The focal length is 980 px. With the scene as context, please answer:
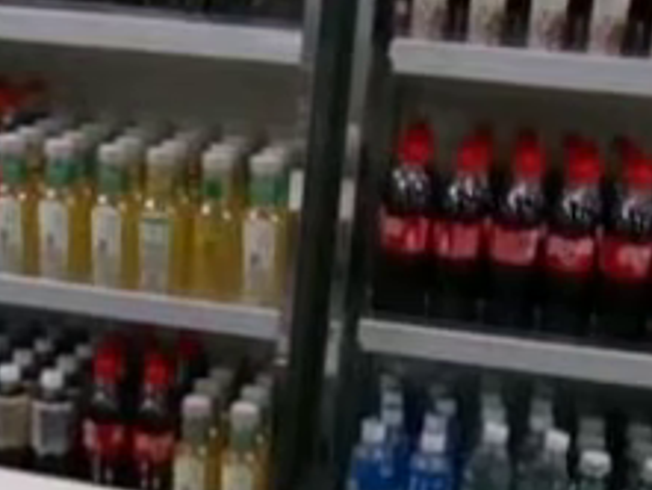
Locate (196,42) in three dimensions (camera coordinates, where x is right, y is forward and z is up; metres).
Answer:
(-0.168, 1.292, 0.256)

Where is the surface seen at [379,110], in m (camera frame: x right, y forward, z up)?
(0.064, 1.245, 0.163)

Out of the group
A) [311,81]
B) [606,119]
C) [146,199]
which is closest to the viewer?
[311,81]

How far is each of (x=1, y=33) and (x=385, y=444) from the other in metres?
0.753

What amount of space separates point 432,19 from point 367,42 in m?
0.146

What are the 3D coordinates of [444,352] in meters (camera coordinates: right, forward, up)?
(0.151, 1.261, -0.140)

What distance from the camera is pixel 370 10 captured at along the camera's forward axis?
115.9cm

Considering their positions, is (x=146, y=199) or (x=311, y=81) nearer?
(x=311, y=81)

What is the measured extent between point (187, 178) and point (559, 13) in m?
0.527

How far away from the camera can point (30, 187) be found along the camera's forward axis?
4.492ft

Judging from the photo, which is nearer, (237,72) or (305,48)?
(305,48)

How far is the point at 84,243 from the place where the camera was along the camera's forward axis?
1.362 m

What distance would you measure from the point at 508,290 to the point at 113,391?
56.8 centimetres

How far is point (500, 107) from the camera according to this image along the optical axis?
151.9 centimetres

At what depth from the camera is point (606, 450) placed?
138.4cm

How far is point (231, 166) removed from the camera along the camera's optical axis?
4.370 ft

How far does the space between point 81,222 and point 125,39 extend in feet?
0.829

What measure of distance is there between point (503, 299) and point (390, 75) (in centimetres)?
32.0

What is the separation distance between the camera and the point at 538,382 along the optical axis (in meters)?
1.491

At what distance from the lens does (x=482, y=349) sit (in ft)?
4.105

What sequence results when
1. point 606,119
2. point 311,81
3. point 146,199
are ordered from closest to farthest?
point 311,81 → point 146,199 → point 606,119

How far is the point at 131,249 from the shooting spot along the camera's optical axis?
4.434 feet

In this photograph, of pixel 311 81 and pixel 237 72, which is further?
pixel 237 72
